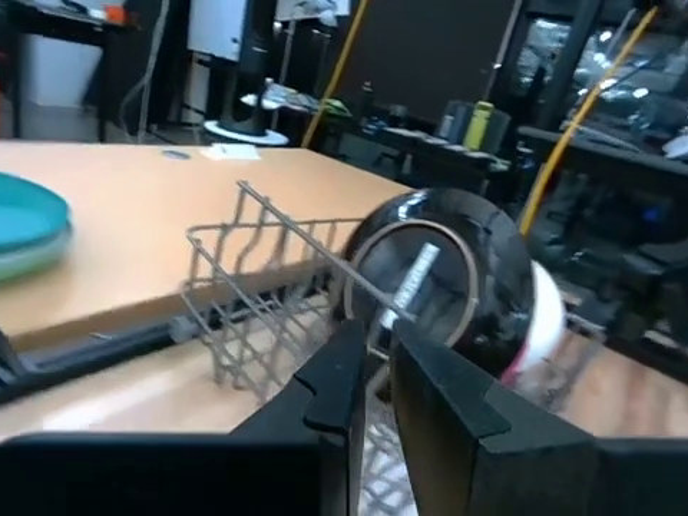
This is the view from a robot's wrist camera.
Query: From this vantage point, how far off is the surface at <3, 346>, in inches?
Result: ~15.0 inches.
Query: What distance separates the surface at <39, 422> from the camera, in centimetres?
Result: ~34.7 centimetres.
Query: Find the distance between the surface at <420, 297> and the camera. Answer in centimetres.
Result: ~41.6 centimetres.
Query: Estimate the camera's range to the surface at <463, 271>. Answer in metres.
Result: ~0.404 metres.
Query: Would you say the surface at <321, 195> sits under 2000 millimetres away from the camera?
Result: Yes.
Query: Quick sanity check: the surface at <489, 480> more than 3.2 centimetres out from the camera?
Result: Yes.
